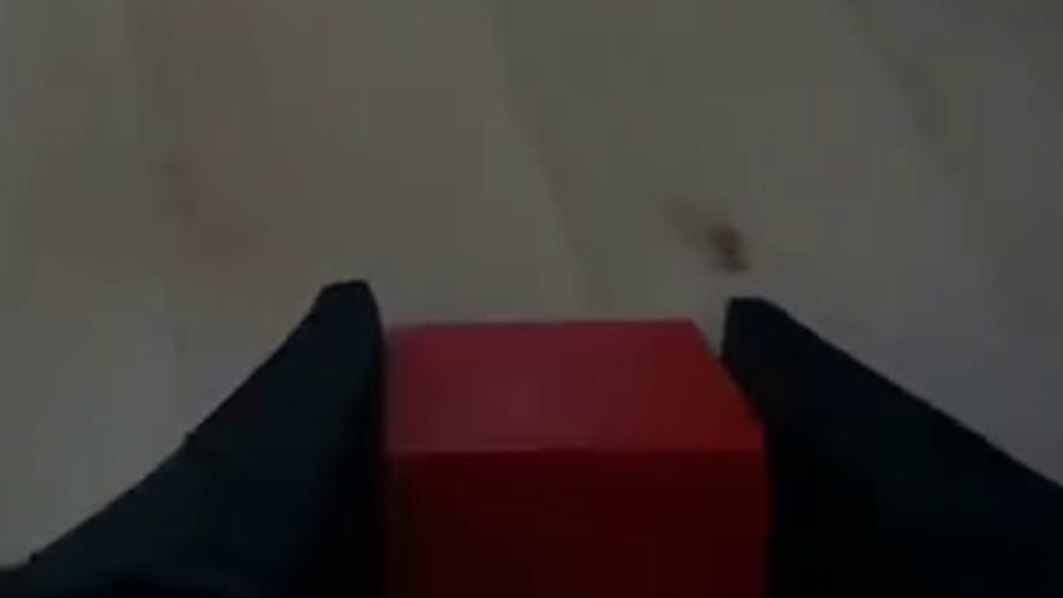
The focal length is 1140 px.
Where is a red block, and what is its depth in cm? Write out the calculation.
Location: (578, 477)
Edges: (389, 547), (764, 547)
Span in pixels = 764 - 389 = 375 px
Actual span ≈ 2.9 cm
Depth = focal length · actual span / span in pixels = 1140 · 2.9 / 375 = 8.8 cm
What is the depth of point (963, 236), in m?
0.124
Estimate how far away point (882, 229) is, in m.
0.124
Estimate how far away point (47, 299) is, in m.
0.117
